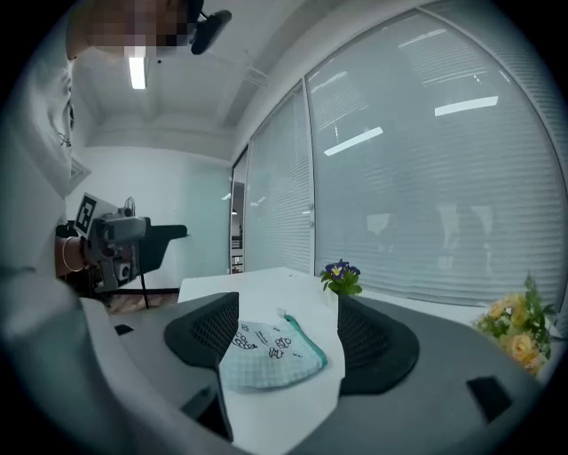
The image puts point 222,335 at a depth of 66 mm.
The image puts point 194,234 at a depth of 1945 mm.
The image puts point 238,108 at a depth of 2025 mm.
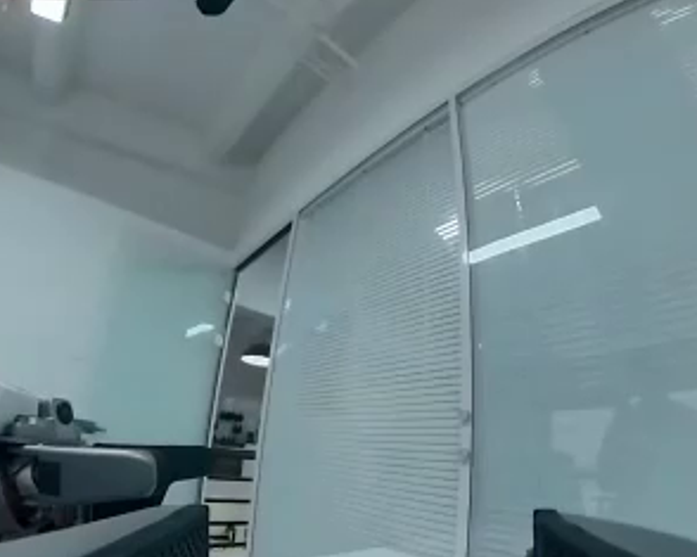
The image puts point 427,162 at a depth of 1336 mm.
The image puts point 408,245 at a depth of 1241 mm.
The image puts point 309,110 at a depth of 2601 mm.
